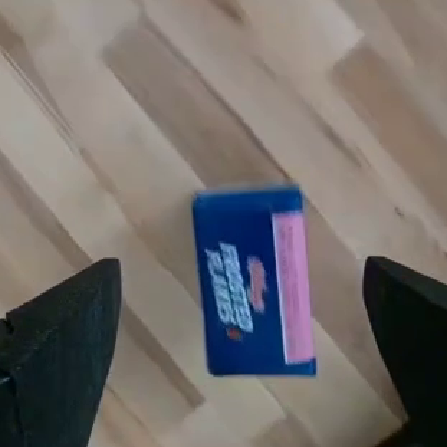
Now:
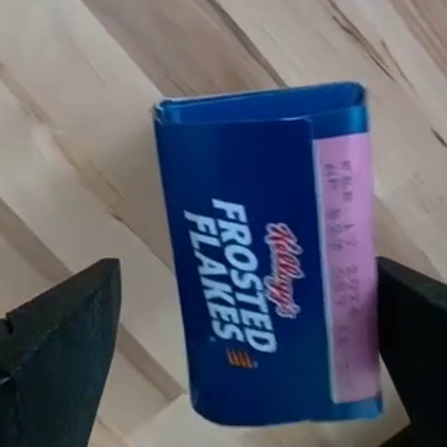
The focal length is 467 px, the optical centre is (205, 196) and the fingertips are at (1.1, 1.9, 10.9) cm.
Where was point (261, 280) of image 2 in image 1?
[245, 289]
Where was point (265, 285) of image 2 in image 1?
[247, 292]
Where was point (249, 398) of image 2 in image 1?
[239, 358]
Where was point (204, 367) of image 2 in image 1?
[214, 338]
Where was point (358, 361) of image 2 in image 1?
[299, 339]
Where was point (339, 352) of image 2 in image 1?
[288, 333]
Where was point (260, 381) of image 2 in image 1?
[245, 348]
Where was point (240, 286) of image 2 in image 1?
[234, 291]
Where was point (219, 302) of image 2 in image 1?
[222, 300]
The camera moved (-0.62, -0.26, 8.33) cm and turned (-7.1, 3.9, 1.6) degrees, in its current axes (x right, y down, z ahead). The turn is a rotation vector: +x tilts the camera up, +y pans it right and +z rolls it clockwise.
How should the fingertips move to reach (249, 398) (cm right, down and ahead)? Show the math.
Match in image 1: (239, 358)
Lens distortion: small
Corrected for the turn = (239, 358) rotated by (7.1, -3.9, -1.6) degrees = (210, 295)
Parallax in y = 295 - 398 = -103 px
Pixels from centre = 295 - 196 = 99 px
Depth = (focal length * move down - pixels from centre * move ahead) / parallax = (467 * (-0.26) - 99 * 8.33) / (-103) = (-121.42 - 824.67) / (-103) = -946.09 / (-103) = 9.2 cm
Right of the camera = (x - centre x) * depth / focal length = (249 - 205) * 9.2 / 467 = 0.9 cm
Down from the camera = (y - centre y) * depth / focal length = (398 - 196) * 9.2 / 467 = 4.0 cm
Offset = (right, down, depth) - fingertips = (0.9, 4.0, 9.2) - (1.1, 1.9, 10.9) = (-0.2, 2.1, -1.7) cm
Would the fingertips close on that exact spot? maybe
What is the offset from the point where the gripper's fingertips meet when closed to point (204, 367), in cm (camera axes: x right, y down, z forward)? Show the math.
Match in image 1: (214, 338)
Lens distortion: small
Corrected for the turn = (214, 338) rotated by (7.1, -3.9, -1.6) degrees = (185, 277)
Parallax in y = 277 - 367 = -90 px
Pixels from centre = 277 - 196 = 81 px
Depth = (focal length * move down - pixels from centre * move ahead) / parallax = (467 * (-0.26) - 81 * 8.33) / (-90) = (-121.42 - 674.73) / (-90) = -796.15 / (-90) = 8.8 cm
Right of the camera = (x - centre x) * depth / focal length = (204 - 205) * 8.8 / 467 = 0.0 cm
Down from the camera = (y - centre y) * depth / focal length = (367 - 196) * 8.8 / 467 = 3.2 cm
Offset = (right, down, depth) - fingertips = (0.0, 3.2, 8.8) - (1.1, 1.9, 10.9) = (-1.1, 1.3, -2.1) cm
Would the fingertips close on that exact spot? yes
